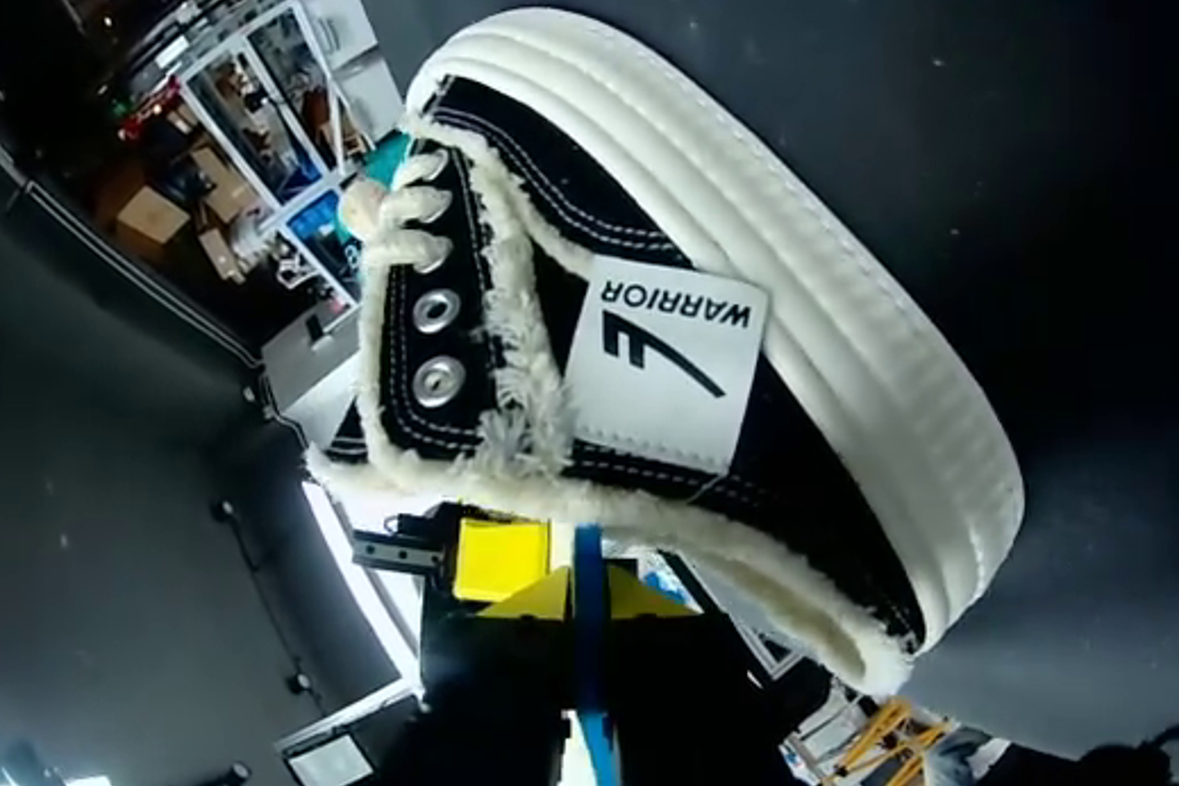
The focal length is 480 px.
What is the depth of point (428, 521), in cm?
21.3
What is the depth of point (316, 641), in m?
2.77
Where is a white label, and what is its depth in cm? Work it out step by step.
Pixel: (666, 339)
Opposite edges: (641, 454), (683, 270)
Span in the image = sqrt((683 - 641)^2 + (454 - 270)^2) = 189 px
Actual span: about 3.5 cm
Distance from the camera = focal length * actual span / span in the image = 480 * 3.5 / 189 = 8.9 cm
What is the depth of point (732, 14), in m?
0.07
